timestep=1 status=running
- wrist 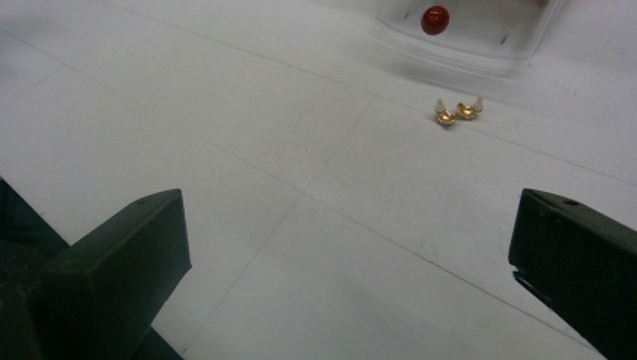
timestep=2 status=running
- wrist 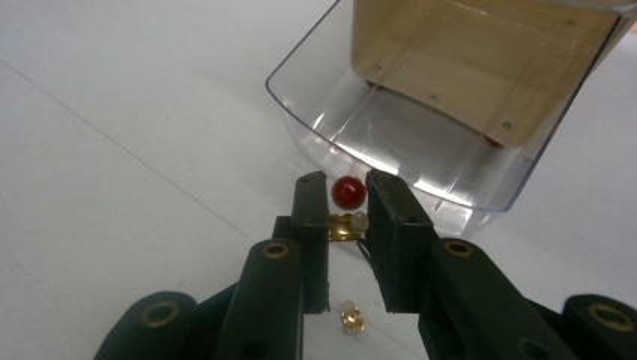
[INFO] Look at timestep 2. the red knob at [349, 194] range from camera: 15 cm
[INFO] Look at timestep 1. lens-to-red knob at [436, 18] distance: 20 cm
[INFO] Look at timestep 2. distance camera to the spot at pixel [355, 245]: 19 cm
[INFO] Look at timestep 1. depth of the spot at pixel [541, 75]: 22 cm
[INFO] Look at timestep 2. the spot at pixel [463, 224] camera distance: 19 cm
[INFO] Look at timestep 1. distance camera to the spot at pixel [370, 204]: 19 cm
